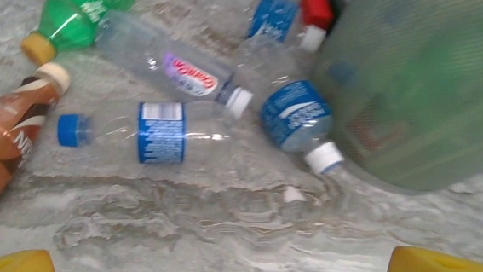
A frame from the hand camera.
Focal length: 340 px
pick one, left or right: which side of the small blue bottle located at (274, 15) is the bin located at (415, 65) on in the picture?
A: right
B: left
A
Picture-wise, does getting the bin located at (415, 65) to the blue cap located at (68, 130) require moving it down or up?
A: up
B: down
B
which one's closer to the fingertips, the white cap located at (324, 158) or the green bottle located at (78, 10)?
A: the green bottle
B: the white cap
B
